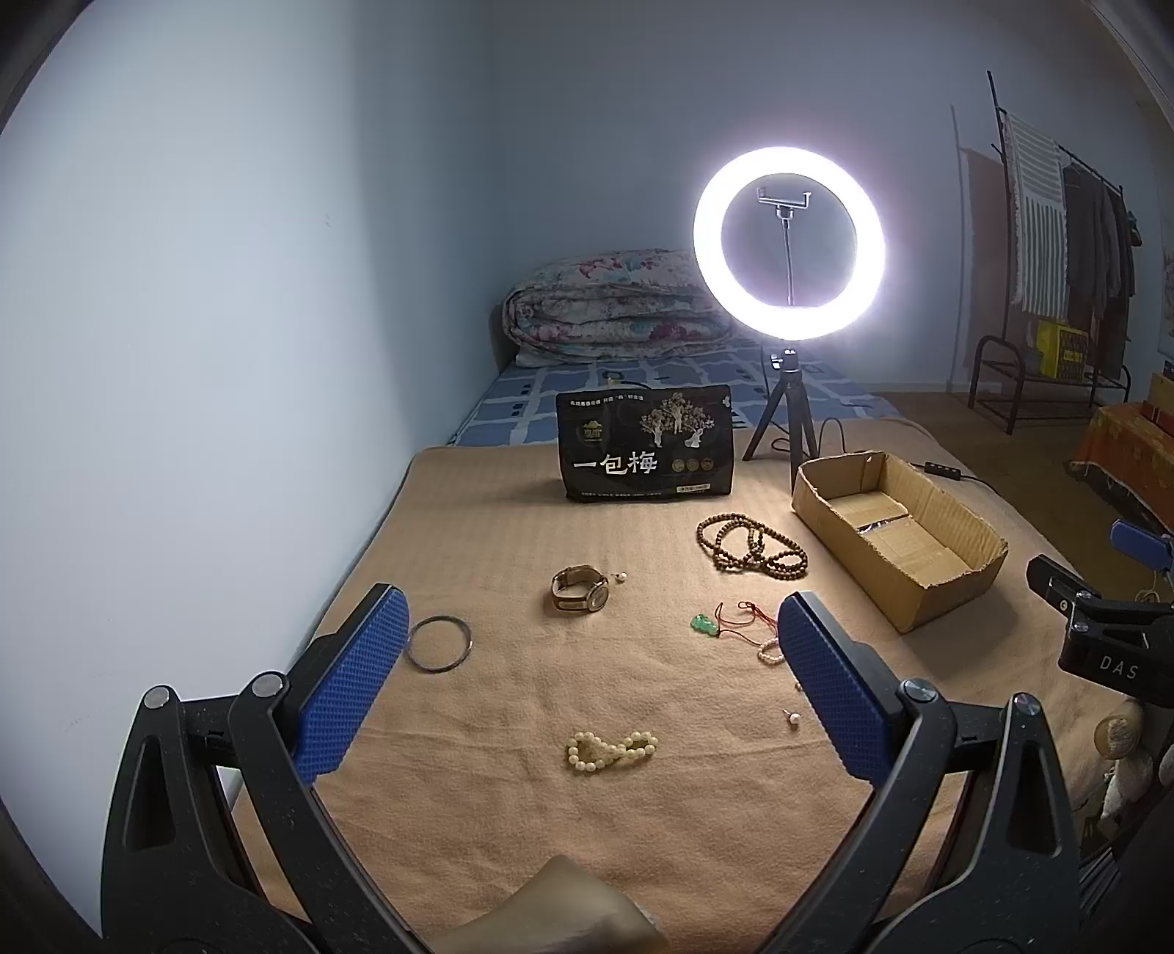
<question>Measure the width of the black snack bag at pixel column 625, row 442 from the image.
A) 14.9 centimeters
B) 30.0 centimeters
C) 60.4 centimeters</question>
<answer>A</answer>
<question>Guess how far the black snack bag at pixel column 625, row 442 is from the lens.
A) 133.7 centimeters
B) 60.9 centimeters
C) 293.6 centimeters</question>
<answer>B</answer>
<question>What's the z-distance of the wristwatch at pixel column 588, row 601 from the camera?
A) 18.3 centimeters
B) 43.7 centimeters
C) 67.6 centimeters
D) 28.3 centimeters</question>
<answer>B</answer>
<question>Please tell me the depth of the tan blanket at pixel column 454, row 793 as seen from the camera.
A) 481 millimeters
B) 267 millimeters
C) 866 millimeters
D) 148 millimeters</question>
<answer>B</answer>
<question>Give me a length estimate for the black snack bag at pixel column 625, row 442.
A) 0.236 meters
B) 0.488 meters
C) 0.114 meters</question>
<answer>A</answer>
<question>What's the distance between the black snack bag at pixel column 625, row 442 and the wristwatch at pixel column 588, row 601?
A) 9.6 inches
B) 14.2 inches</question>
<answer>A</answer>
